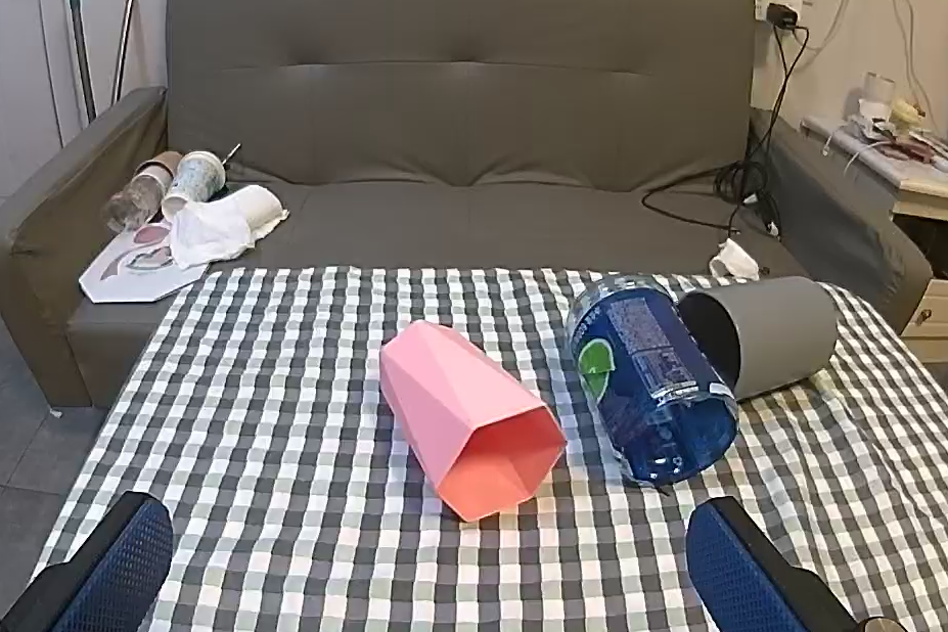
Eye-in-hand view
Which side of the photo is the grey cup at <764, 337> on, left or right?
[A] left
[B] right
Answer: B
If air were blown at the grey cup at <764, 337> from the photo's middle outward, which way would the grey cup at <764, 337> be pushed, left or right?
[A] left
[B] right
Answer: B
